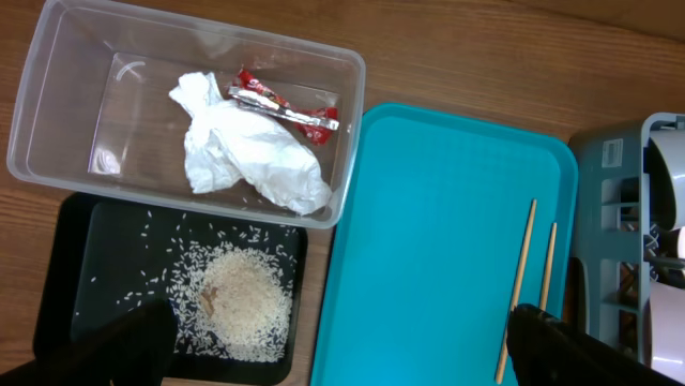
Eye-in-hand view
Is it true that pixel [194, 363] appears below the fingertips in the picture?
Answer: yep
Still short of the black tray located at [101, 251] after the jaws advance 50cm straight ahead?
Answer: nope
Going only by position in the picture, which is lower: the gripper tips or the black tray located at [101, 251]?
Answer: the gripper tips
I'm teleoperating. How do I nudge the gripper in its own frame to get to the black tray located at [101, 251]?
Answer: left: 28.7cm; down: 16.7cm; forward: 26.3cm
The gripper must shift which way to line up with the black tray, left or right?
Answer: left
